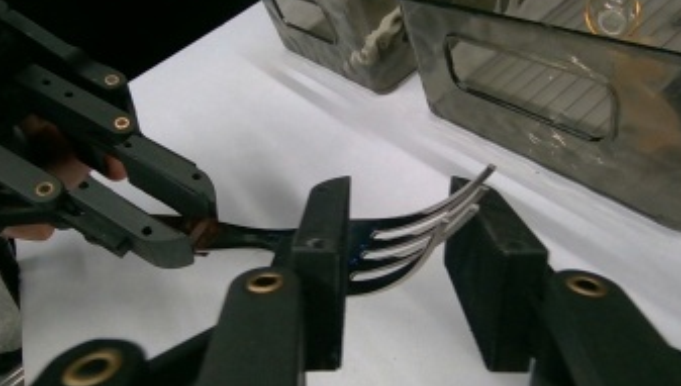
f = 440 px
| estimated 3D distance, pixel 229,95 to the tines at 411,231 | 320 mm |
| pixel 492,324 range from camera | 76 mm |
